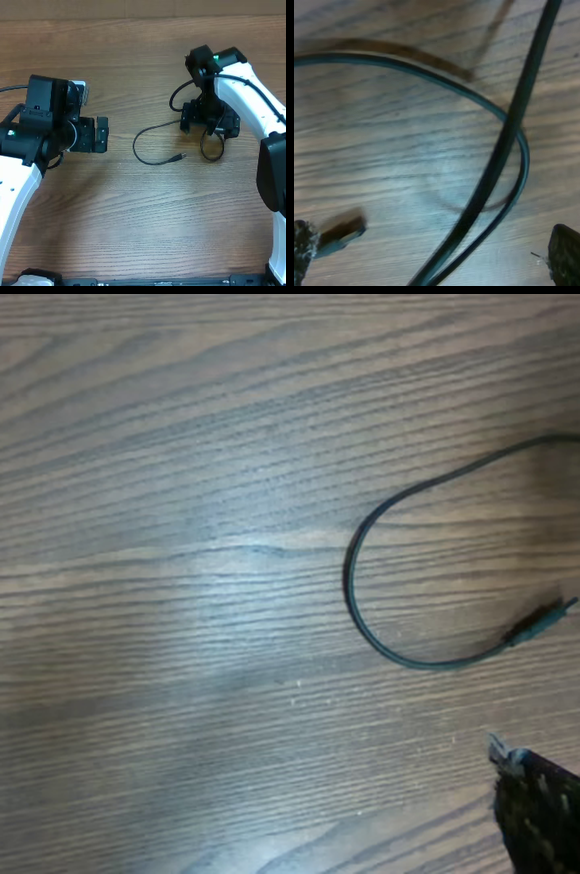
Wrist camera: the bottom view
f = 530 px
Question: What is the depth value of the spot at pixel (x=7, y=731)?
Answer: 0.256 meters

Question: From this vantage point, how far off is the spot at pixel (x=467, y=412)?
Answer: 0.327 meters

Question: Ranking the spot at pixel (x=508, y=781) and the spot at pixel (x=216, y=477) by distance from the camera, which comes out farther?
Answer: the spot at pixel (x=216, y=477)

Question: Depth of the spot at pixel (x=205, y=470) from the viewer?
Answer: 0.288 meters

